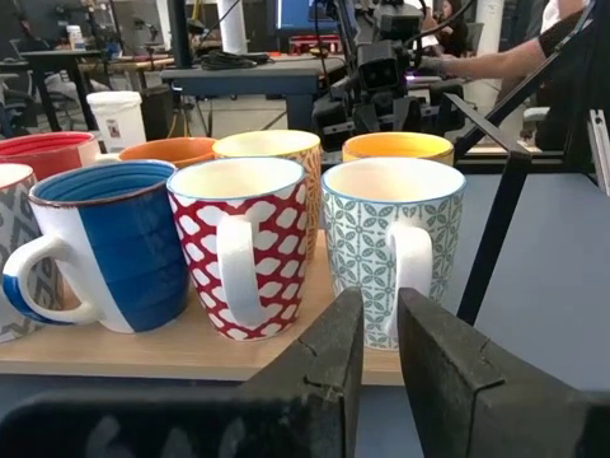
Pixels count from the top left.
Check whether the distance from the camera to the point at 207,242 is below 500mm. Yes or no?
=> yes
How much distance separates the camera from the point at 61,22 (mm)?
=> 3442
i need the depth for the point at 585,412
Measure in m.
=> 0.034
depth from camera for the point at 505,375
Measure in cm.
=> 5.9
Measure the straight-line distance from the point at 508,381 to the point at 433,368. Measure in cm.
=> 1.8
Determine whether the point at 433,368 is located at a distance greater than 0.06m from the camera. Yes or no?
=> yes
